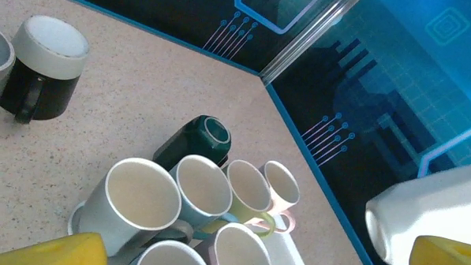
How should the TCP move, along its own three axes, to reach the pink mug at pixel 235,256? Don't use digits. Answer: left: two centimetres, down: twenty-one centimetres, forward: nineteen centimetres
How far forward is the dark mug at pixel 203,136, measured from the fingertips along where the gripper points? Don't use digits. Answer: thirty-one centimetres
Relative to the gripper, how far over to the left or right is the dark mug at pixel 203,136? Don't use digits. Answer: left: seven centimetres
